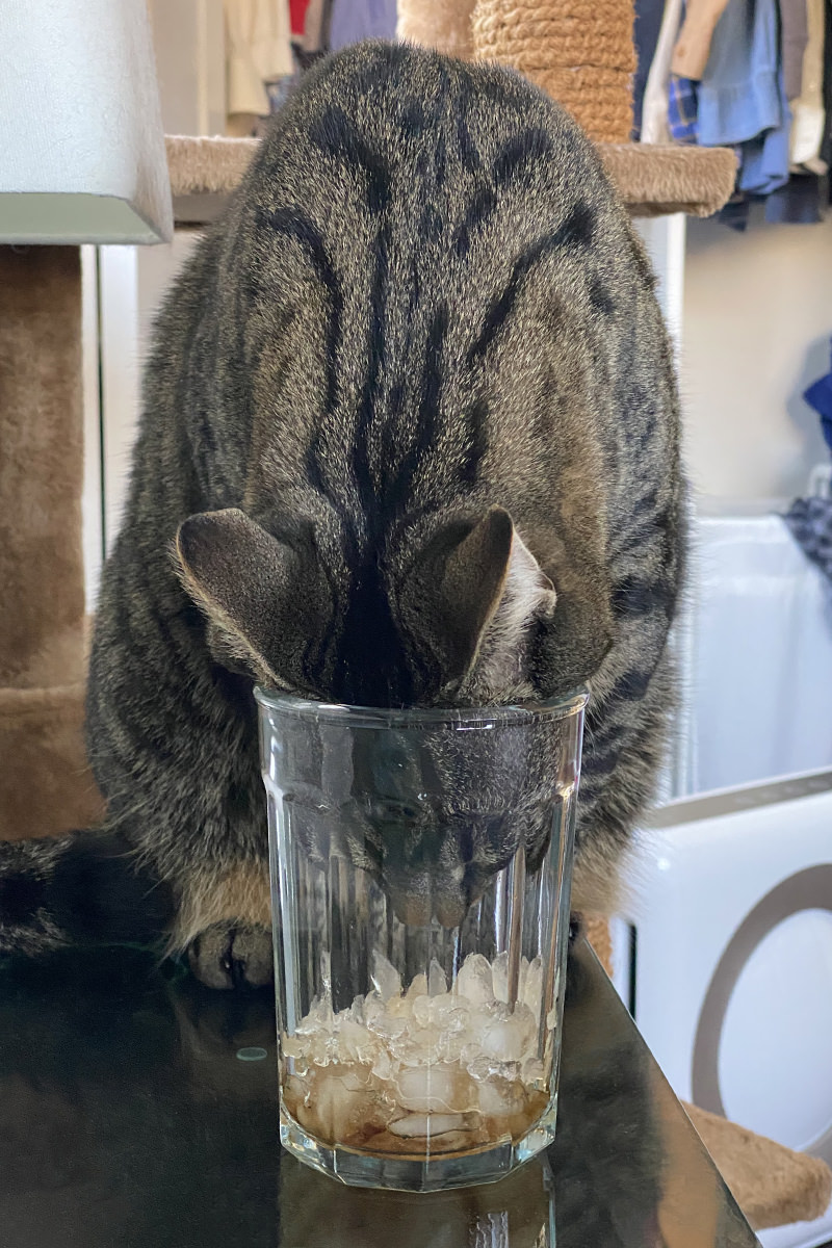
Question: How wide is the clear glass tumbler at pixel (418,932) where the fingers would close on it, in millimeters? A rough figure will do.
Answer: 84

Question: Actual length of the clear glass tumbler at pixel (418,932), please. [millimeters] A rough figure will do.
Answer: 138

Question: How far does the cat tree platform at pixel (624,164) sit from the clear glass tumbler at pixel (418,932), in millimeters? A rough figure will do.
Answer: 641

